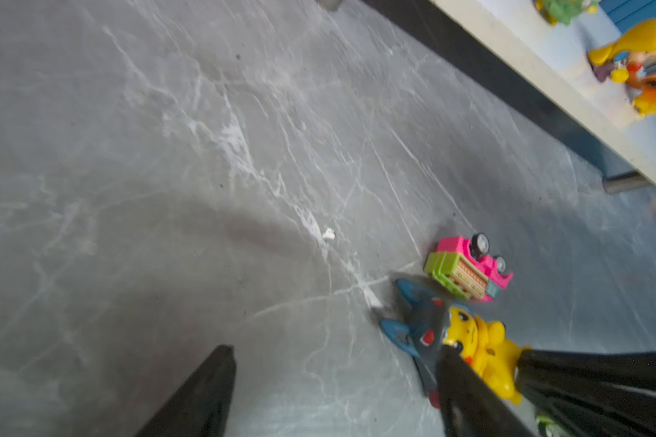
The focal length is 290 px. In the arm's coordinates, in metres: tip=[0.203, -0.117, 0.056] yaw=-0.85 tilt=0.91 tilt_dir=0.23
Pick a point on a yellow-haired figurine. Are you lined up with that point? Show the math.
Yellow-haired figurine: at (655, 39)
Where the gripper would land if lowered straight down: (277, 342)
Gap right in the picture: about 0.275 m
Gap up in the picture: about 0.208 m
Picture right, in the arm's axes = (cos(yaw), sin(yaw)) = (cos(-0.85), sin(-0.85)) = (0.660, -0.751)
Picture up, in the arm's axes = (-sin(yaw), cos(yaw)) = (0.751, 0.660)
Move = gap right * picture right + gap up * picture up = 0.275 * (0.660, -0.751) + 0.208 * (0.751, 0.660) = (0.338, -0.069) m
New position = tip + move = (0.203, -0.117) + (0.338, -0.069) = (0.541, -0.186) m
Length of the move = sqrt(0.338^2 + (-0.069)^2) = 0.345 m
Lined up (within 0.02 m)? 0.345 >= 0.02, so no
